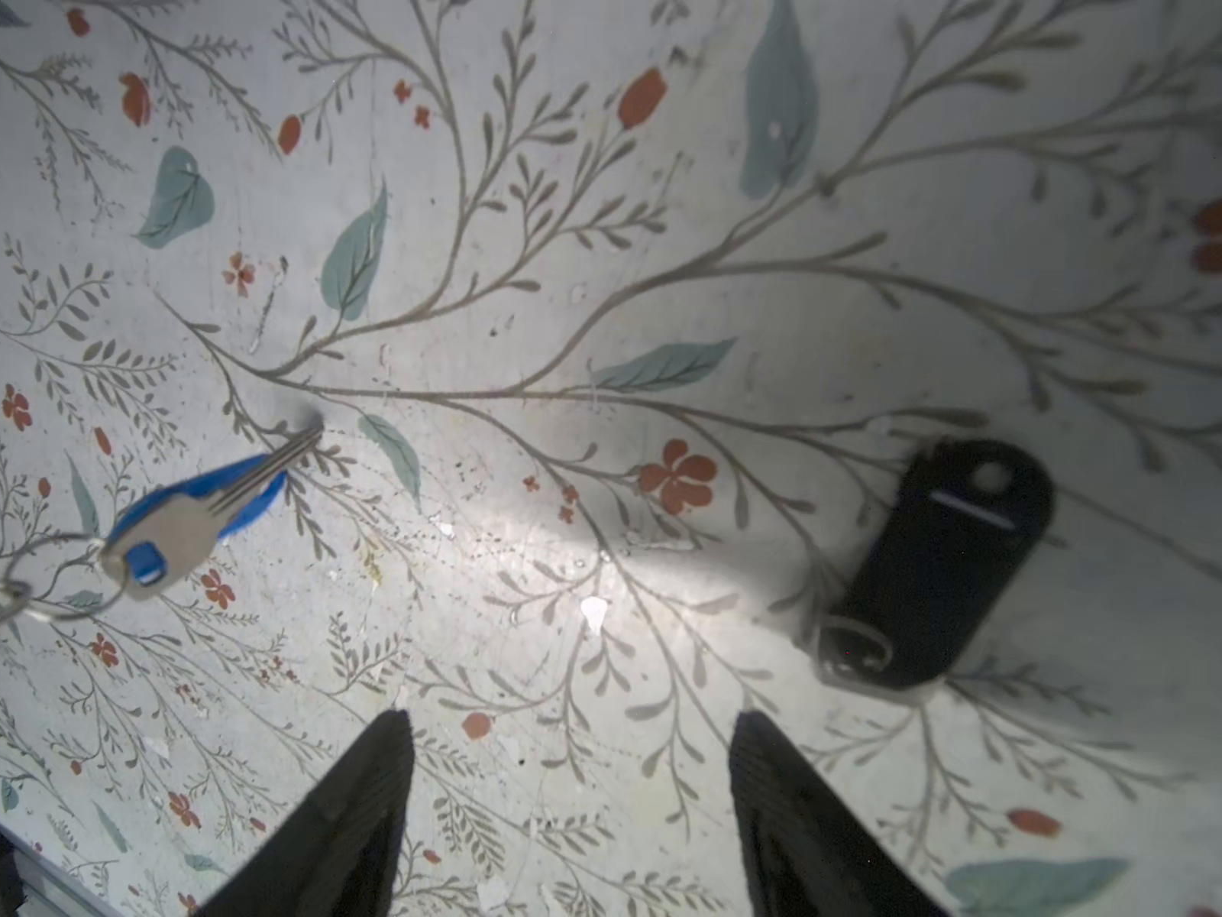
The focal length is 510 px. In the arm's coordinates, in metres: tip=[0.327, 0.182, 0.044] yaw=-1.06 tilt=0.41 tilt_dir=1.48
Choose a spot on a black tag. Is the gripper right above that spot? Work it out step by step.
Black tag: pixel (938, 564)
Going straight down, the gripper lands at: (614, 635)
Error right in the image ≈ 0.061 m
Error up in the image ≈ 0.030 m
Image right, in the arm's axes = (cos(yaw), sin(yaw)) = (cos(-1.06), sin(-1.06)) = (0.489, -0.872)
Image up, in the arm's axes = (-sin(yaw), cos(yaw)) = (0.872, 0.489)
Move = error right × image right + error up × image up = 0.061 × (0.489, -0.872) + 0.030 × (0.872, 0.489) = (0.056, -0.039) m
New position = tip + move = (0.327, 0.182) + (0.056, -0.039) = (0.383, 0.143) m
Distance to move = √(0.056² + (-0.039)²) = 0.068 m
Lined up (within 0.02 m)? 0.068 ≥ 0.02, so no
